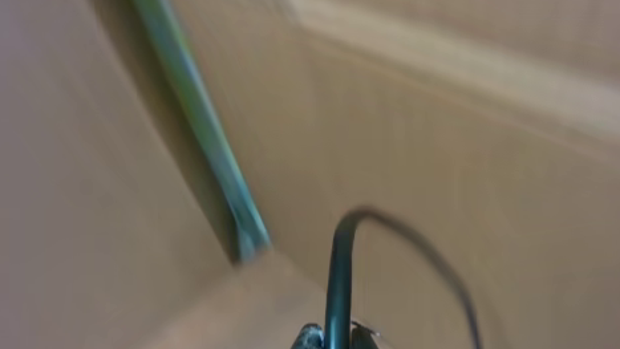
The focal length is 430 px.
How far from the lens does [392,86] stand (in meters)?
0.248

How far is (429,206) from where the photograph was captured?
0.289m

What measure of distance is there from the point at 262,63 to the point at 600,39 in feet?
0.855

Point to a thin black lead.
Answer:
[337, 272]

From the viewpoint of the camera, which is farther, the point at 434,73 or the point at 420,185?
the point at 420,185

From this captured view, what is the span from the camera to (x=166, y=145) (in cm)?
51.8

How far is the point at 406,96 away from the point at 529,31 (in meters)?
0.084

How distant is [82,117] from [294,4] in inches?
10.83

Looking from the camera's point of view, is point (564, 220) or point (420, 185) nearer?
point (564, 220)

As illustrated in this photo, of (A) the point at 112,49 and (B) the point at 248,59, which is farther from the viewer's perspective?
(A) the point at 112,49

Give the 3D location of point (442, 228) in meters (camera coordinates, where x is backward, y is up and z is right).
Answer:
(-0.292, -0.038, 0.093)

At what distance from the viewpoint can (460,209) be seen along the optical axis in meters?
0.263

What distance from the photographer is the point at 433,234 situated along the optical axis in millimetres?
305

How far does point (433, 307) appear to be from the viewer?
37.6cm

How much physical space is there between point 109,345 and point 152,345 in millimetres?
54

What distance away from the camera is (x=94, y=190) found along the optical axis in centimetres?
49.0

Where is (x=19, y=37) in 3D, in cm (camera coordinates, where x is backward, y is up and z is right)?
(-38.4, 11.4, -24.2)

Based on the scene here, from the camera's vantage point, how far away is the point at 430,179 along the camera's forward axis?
27.0cm
